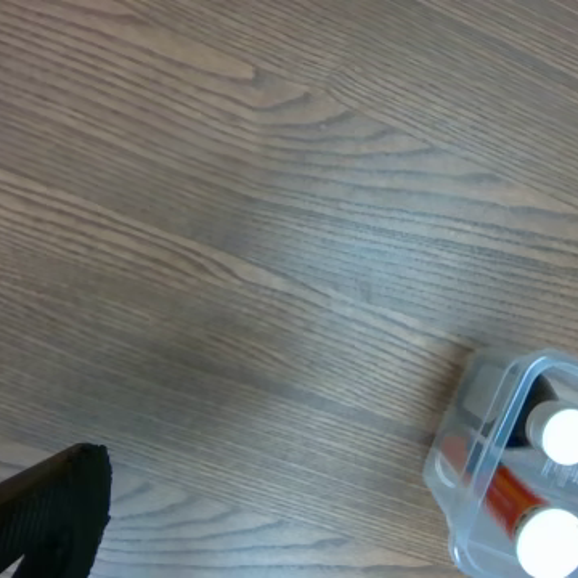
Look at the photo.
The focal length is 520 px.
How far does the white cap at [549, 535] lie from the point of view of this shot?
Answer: approx. 244 mm
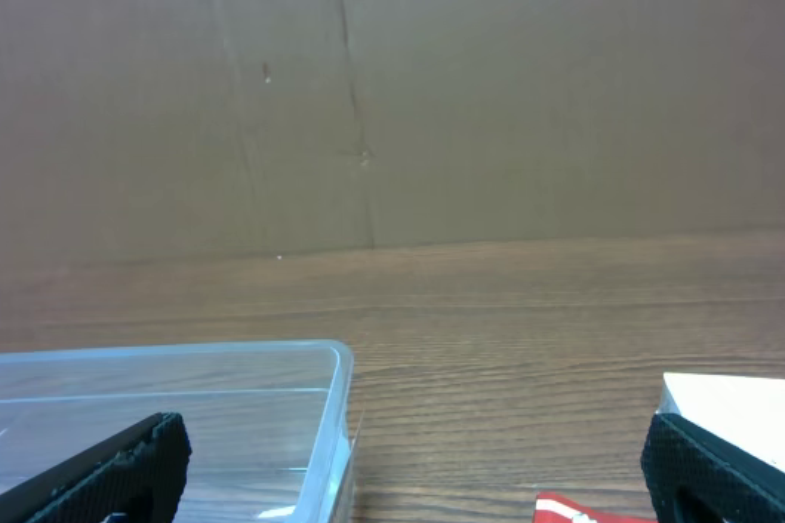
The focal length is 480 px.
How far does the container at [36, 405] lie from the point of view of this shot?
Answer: approx. 302 mm
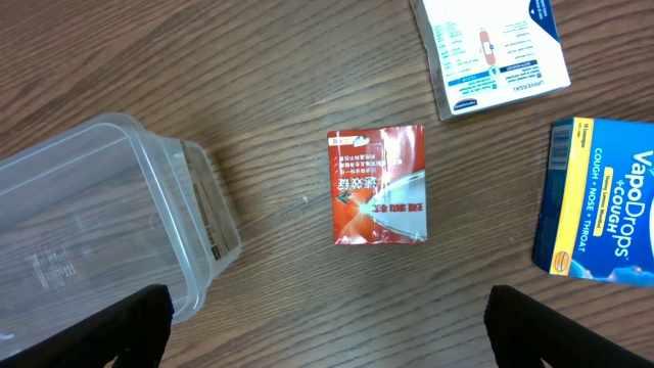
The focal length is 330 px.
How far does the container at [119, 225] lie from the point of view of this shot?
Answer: approx. 310 mm
